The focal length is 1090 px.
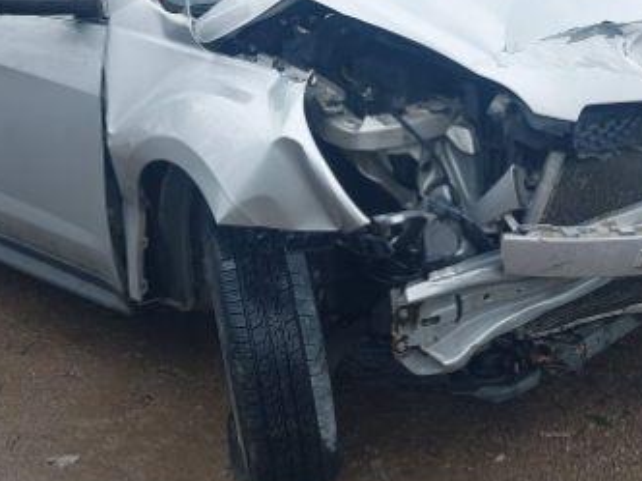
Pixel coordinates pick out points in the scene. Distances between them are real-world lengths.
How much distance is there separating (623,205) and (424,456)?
0.97 m

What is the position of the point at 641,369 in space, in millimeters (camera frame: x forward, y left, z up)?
(3771, -1073, -431)

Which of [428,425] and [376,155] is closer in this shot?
[376,155]

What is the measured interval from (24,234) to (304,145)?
66.2 inches

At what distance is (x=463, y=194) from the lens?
9.26ft

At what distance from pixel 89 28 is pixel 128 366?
1.30m

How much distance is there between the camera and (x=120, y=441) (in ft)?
11.6

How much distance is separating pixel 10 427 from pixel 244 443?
1053 millimetres

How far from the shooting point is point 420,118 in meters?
2.81

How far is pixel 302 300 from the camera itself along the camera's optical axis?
2.93 metres

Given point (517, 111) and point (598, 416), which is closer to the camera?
point (517, 111)

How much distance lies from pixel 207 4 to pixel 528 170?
1204 mm

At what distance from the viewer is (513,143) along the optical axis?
110 inches

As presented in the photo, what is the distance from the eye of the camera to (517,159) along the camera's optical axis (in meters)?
2.81

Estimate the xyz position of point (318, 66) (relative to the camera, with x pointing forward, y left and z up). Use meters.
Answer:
(3.02, 0.01, 0.48)

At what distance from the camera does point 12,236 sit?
4.06 m

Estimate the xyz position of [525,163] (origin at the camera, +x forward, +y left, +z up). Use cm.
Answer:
(283, -52, 20)

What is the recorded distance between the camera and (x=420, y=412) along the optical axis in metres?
3.59

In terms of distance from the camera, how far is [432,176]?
2843 millimetres

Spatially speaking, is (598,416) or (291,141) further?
(598,416)

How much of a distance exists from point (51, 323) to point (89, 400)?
0.78 m
